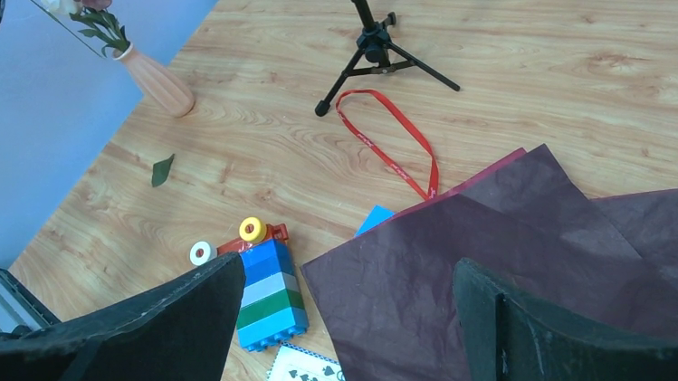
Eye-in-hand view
Q1. Please report the left/right offset of the paper at (x=526, y=236) from the gripper. [centimetres] Answer in JSON. Use signs: + is left.
A1. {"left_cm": -15.8}

Q2. what's the forward distance to the paper at (x=526, y=236) from the fingertips along the gripper's pointing direction
[centimetres] Answer in JSON.
A2. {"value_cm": 13.5}

